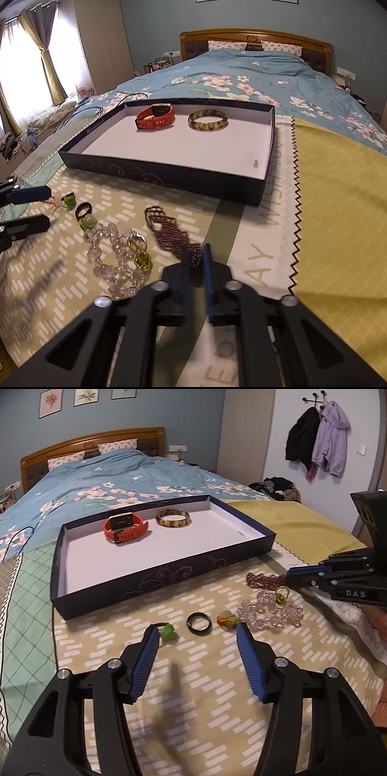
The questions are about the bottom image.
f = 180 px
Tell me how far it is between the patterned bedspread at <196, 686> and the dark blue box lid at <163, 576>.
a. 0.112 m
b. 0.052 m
a
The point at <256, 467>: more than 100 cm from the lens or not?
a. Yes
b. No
a
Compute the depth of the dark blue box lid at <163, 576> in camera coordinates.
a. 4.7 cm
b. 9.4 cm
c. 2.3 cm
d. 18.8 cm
d
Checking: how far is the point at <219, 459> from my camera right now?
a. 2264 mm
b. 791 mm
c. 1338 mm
a
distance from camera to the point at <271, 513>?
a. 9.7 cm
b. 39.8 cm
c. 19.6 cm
b
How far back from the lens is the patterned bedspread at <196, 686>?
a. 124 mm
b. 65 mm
a
